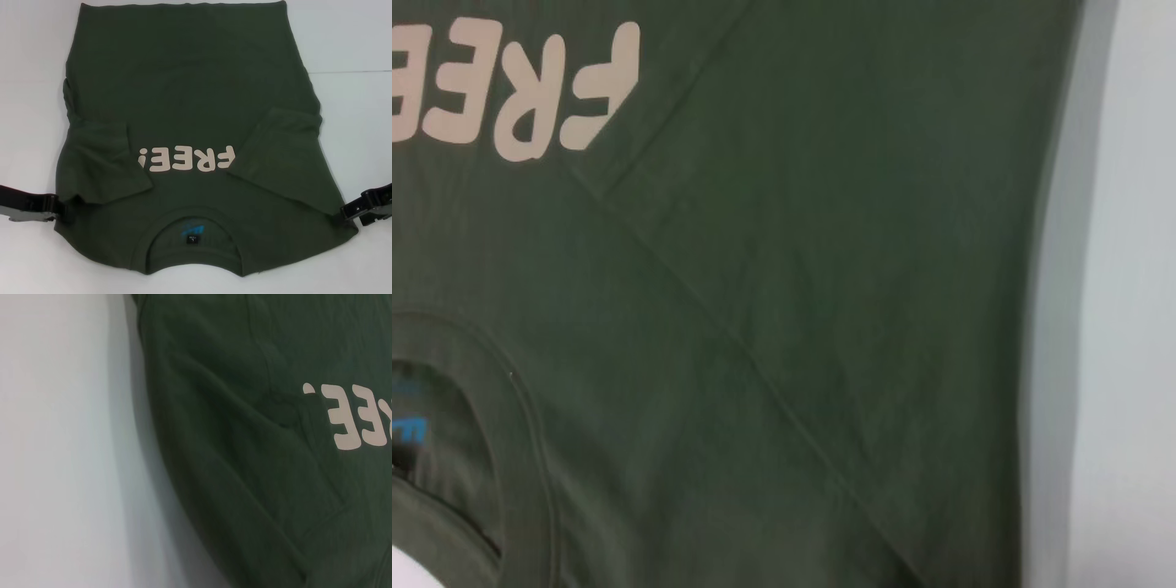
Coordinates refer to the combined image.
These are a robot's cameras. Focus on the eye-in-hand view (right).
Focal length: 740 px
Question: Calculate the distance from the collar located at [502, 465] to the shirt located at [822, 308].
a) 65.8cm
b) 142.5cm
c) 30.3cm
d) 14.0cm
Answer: d) 14.0cm

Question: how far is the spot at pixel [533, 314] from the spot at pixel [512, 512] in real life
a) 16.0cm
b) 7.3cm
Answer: b) 7.3cm

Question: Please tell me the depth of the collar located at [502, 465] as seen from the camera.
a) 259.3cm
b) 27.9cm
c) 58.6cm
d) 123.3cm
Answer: b) 27.9cm

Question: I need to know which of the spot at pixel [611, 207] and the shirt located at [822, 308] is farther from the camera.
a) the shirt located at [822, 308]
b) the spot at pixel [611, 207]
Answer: b) the spot at pixel [611, 207]

